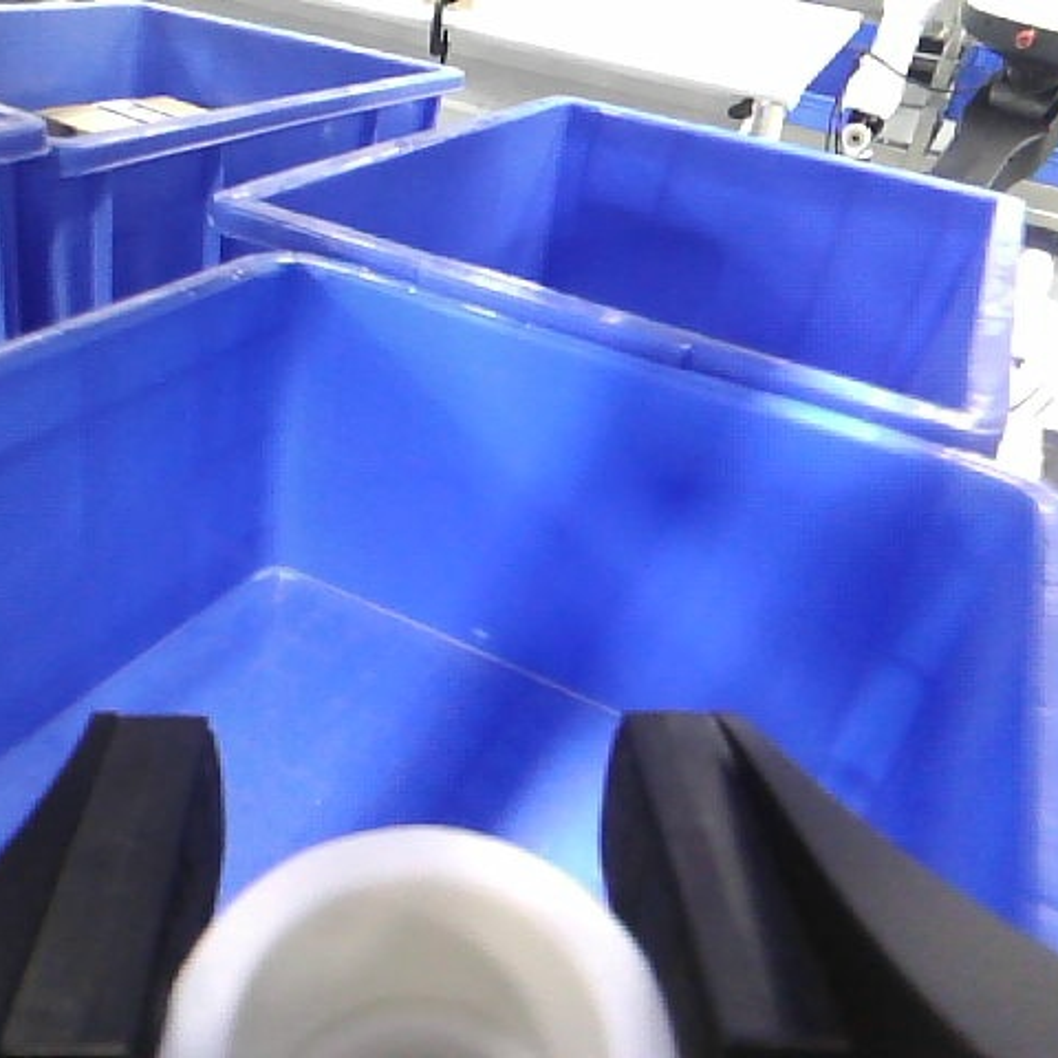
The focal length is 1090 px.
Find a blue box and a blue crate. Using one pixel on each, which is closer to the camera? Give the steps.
Blue box: pixel (840, 285), depth ≈ 76.4 cm
Blue crate: pixel (115, 199), depth ≈ 57.3 cm
Depths: 57.3 < 76.4
Closer: blue crate
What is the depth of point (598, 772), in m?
0.43
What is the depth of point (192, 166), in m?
0.62
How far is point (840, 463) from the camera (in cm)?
38.4
